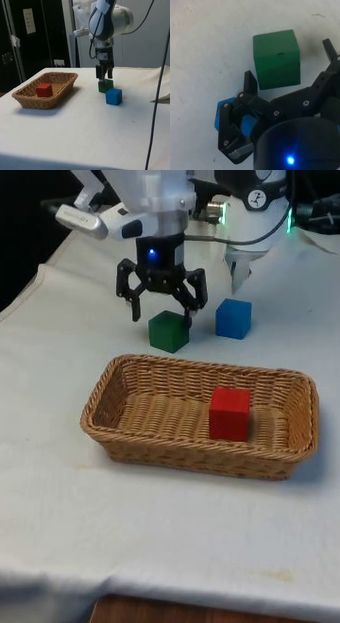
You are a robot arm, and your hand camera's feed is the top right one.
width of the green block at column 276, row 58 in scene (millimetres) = 49
